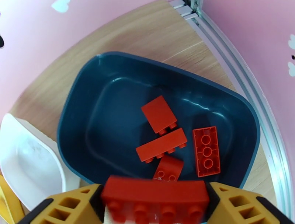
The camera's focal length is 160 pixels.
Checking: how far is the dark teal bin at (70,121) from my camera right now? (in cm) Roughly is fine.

20cm

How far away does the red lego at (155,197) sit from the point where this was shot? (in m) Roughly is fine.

0.07m

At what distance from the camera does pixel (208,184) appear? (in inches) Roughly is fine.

3in

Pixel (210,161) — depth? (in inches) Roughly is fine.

7in

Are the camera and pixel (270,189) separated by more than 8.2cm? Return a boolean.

true

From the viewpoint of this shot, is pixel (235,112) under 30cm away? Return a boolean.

true

